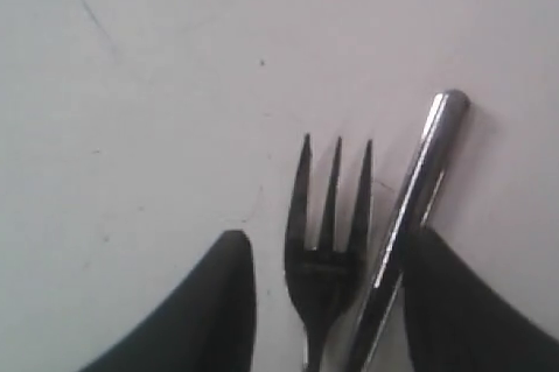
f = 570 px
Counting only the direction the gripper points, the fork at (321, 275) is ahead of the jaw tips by 1.1 inches.
